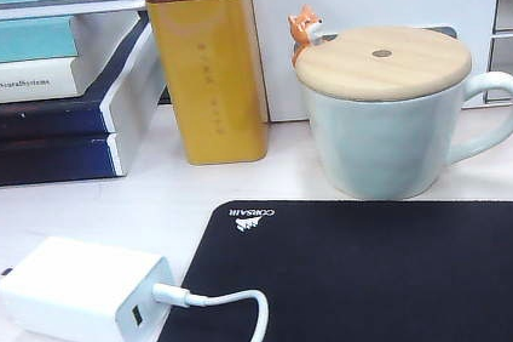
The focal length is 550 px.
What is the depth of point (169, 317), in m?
0.283
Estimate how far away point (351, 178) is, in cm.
35.0
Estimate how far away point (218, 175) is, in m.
0.397
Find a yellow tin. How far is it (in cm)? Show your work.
Location: (205, 60)
Edge pixels: (163, 64), (255, 51)
Span in pixels = sqrt((255 - 163)^2 + (64 - 51)^2) = 93 px
Real span ≈ 6.1 cm
Depth = focal length * real span / span in pixels = 550 * 6.1 / 93 = 36.1 cm
